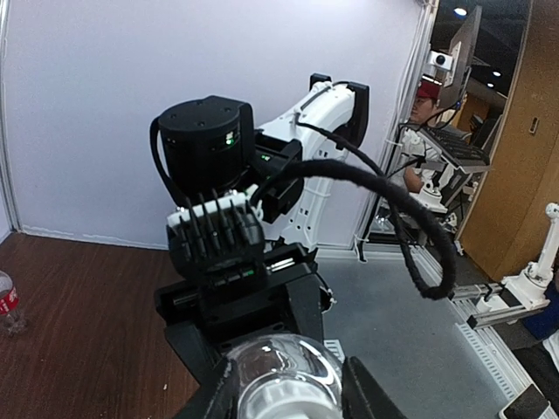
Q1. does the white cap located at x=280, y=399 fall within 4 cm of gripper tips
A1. Yes

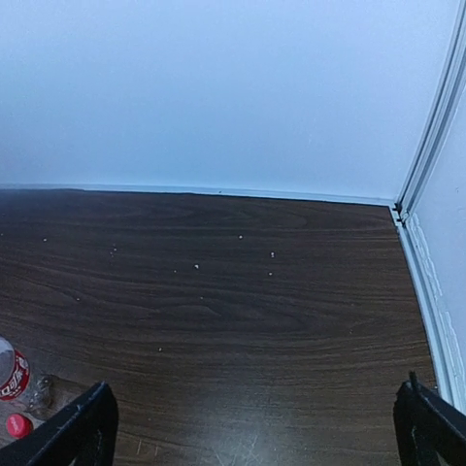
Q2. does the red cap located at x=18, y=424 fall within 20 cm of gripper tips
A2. No

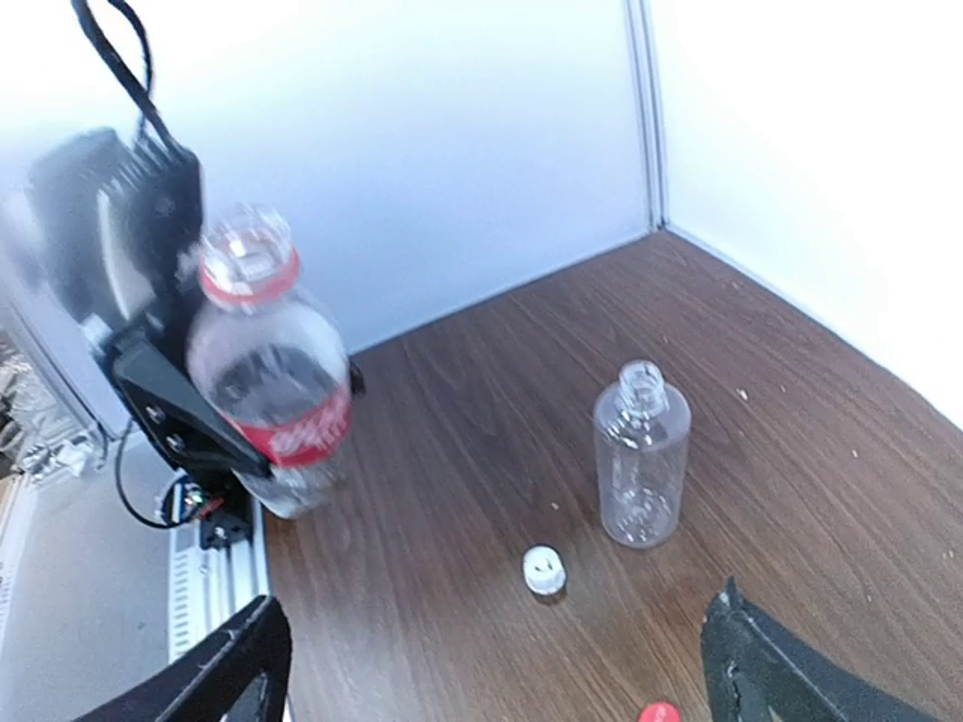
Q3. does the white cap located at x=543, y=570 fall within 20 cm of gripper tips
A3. No

